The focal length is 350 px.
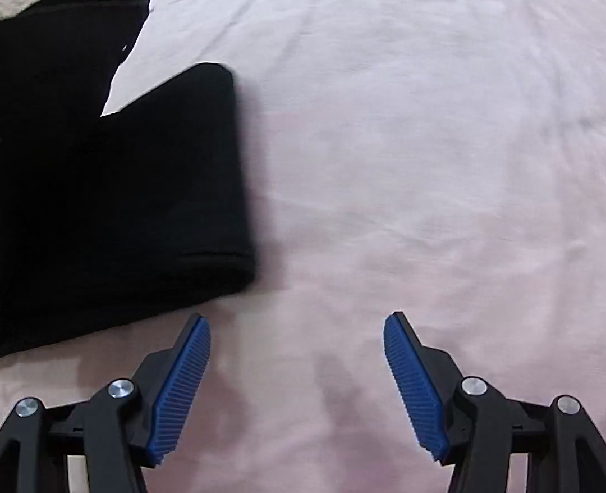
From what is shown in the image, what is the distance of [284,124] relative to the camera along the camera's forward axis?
0.251 meters

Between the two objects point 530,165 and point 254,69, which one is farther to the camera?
point 254,69

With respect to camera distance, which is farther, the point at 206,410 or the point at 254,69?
the point at 254,69

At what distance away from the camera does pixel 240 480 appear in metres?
0.165

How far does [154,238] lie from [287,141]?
0.381 feet

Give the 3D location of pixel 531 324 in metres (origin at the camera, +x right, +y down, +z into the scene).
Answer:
(0.127, 0.044, 0.158)

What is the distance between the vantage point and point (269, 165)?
0.239 meters

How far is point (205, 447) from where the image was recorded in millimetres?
178

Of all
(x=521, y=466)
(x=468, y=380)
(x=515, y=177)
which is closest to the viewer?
(x=468, y=380)

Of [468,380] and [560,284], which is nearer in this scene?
[468,380]

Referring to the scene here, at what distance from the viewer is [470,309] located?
0.172 metres

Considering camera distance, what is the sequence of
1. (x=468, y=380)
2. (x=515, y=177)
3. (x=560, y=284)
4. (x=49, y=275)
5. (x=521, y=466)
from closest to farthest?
(x=468, y=380), (x=521, y=466), (x=560, y=284), (x=515, y=177), (x=49, y=275)

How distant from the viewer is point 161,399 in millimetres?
65

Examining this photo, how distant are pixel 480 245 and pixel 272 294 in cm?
12.6

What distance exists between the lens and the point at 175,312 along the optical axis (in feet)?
0.703

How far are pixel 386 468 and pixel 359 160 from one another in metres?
0.189

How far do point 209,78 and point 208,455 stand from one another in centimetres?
27.5

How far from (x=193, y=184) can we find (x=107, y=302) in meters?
0.105

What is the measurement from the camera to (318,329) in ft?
0.620

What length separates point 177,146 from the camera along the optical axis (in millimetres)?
239

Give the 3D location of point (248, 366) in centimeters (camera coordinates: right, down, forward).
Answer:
(-3.1, 7.0, 19.1)

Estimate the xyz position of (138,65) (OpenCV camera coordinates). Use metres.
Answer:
(-0.202, -0.220, 0.347)

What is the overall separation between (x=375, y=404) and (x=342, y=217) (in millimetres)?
111
